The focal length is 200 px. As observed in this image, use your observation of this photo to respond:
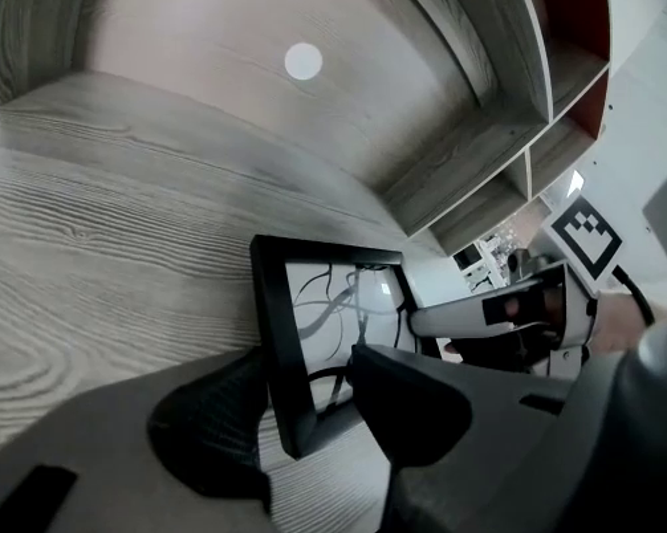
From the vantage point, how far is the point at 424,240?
18.26 inches

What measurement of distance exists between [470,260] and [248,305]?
9.992ft

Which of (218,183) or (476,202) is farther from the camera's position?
(476,202)

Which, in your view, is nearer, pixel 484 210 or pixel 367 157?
pixel 367 157

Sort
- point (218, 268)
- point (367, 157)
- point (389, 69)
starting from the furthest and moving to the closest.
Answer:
point (367, 157)
point (389, 69)
point (218, 268)

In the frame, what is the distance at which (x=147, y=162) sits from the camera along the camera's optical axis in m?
0.103

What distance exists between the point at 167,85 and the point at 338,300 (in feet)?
1.049

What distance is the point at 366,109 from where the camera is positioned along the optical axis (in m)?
0.255

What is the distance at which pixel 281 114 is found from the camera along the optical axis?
232 millimetres

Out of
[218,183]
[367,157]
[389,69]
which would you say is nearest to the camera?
[218,183]

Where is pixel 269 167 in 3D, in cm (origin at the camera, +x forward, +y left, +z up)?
(20.3, 7.1, 11.2)

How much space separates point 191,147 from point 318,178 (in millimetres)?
170

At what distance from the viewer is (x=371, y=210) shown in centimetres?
33.1

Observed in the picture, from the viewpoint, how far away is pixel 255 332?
0.112m

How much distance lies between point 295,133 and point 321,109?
2.12 inches

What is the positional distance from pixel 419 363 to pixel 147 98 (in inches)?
12.86

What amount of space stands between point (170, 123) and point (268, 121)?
0.141m

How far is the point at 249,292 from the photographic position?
0.398ft

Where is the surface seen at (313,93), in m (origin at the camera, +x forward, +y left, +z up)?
(0.217, 0.022, 0.236)

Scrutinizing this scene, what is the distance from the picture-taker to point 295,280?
4.30 inches

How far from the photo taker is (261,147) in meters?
0.214

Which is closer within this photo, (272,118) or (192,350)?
(192,350)

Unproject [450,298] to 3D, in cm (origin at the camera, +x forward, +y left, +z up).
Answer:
(37.8, -23.4, -6.7)
